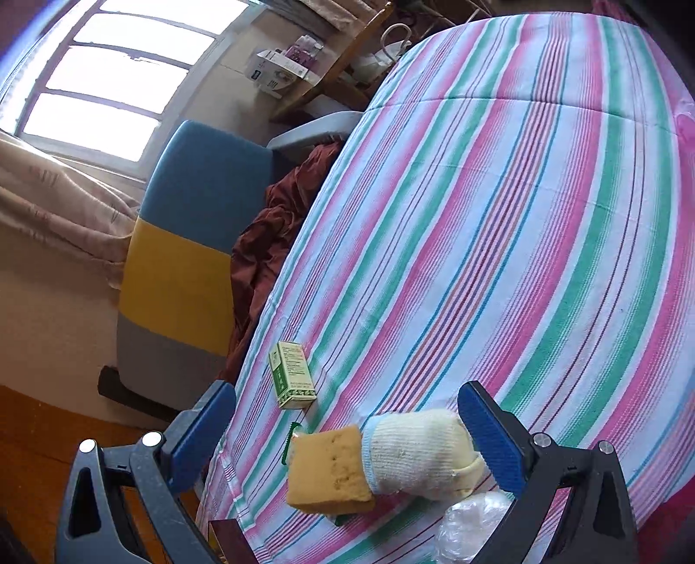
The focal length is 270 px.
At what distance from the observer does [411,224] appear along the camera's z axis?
224 millimetres

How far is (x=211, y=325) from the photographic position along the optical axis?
35.21 inches

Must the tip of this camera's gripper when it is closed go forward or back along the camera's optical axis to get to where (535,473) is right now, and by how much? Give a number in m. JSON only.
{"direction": "back", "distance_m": 0.080}

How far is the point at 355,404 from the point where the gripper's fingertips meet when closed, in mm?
105

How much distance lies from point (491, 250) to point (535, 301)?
0.05m

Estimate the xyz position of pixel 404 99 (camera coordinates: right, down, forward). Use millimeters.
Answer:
(80, -275, 279)

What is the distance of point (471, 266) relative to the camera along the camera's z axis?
173 millimetres

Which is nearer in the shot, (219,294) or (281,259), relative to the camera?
(281,259)

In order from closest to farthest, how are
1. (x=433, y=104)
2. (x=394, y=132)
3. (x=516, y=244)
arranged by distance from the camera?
1. (x=516, y=244)
2. (x=433, y=104)
3. (x=394, y=132)

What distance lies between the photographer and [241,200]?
785 mm

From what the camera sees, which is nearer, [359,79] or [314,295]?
[314,295]

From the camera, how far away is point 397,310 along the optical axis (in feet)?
0.70

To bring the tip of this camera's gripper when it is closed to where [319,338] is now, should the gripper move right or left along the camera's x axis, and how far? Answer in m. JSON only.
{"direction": "left", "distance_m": 0.028}

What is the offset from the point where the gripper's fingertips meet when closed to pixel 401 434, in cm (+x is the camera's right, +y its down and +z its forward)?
(3.1, 3.8, 0.6)

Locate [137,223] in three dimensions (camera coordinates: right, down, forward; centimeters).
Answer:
(-74.2, -28.0, 71.3)

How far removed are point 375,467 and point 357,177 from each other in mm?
308

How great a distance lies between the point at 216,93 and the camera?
813 mm

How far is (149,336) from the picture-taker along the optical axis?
2.715ft

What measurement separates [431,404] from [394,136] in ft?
0.96

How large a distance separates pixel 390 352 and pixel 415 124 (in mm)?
252

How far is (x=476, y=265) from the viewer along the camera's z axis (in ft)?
0.55

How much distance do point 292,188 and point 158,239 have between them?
558 mm

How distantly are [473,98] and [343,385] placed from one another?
1.051ft

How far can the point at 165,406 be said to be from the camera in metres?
0.99

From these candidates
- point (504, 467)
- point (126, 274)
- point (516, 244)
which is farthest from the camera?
point (126, 274)

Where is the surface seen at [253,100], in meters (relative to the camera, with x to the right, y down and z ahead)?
(-0.414, -0.911, 0.901)

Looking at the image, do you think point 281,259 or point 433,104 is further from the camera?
point 281,259
